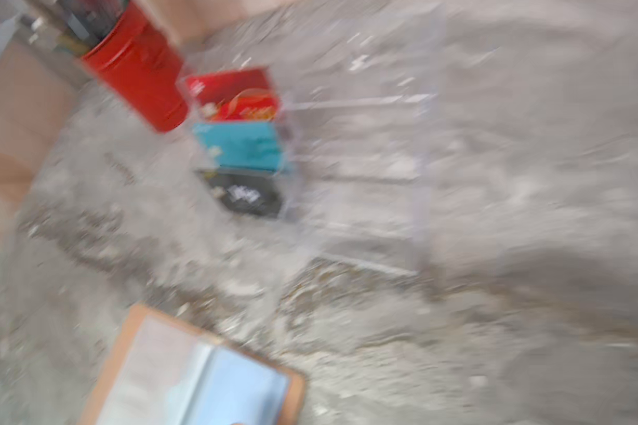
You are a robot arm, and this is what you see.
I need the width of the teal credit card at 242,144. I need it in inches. about 1.6 in
